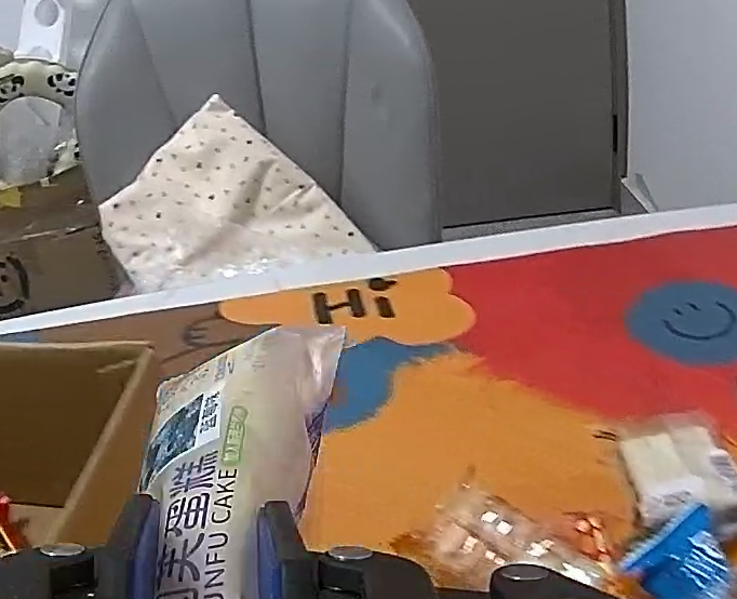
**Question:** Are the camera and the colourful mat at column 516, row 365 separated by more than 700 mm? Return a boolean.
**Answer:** False

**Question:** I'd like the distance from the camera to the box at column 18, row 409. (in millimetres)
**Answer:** Somewhere near 339 mm.

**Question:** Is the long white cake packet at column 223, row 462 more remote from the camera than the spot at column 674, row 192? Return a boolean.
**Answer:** False

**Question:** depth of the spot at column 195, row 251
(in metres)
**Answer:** 0.995 m.

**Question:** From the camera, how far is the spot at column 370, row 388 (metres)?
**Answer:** 0.447 m or so.

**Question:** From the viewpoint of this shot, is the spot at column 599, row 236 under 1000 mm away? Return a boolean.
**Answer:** True

